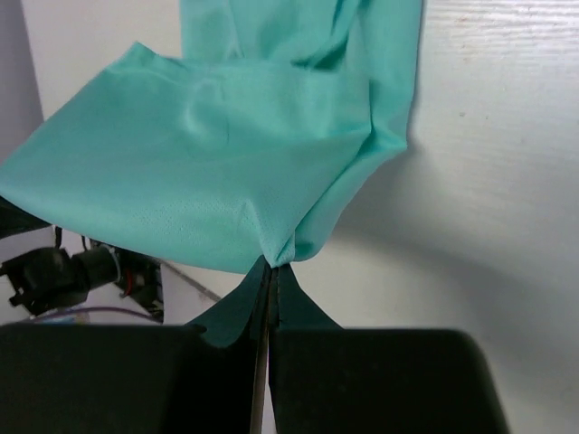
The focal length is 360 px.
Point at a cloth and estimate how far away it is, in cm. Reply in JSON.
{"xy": [136, 160], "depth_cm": 22.0}
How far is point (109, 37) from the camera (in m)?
0.43
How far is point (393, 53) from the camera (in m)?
0.22
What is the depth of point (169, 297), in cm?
50.7
